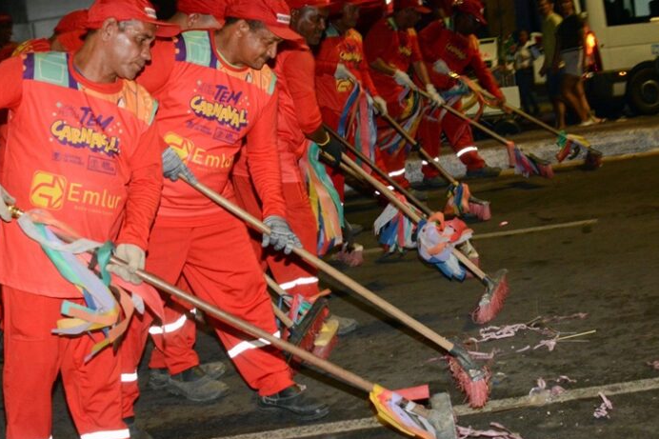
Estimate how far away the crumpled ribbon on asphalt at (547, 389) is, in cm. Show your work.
Edges: (529, 401), (572, 379)
Actual size ≈ 22.7 cm
Size in pixels = √((572 - 529)² + (401 - 379)²) = 48 px
Focal length ≈ 1080 px
Depth = focal length · actual size / size in pixels = 1080 · 22.7 / 48 = 510.8 cm
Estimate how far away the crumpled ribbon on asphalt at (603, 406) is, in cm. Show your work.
Edges: (601, 392), (601, 418)
Actual size ≈ 11.6 cm
Size in pixels = 418 - 392 = 26 px
Depth = focal length · actual size / size in pixels = 1080 · 11.6 / 26 = 481.8 cm
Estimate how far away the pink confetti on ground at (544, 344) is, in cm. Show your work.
Edges: (533, 346), (554, 348)
Actual size ≈ 11.1 cm
Size in pixels = √((554 - 533)² + (348 - 346)²) = 21 px
Depth = focal length · actual size / size in pixels = 1080 · 11.1 / 21 = 570.9 cm
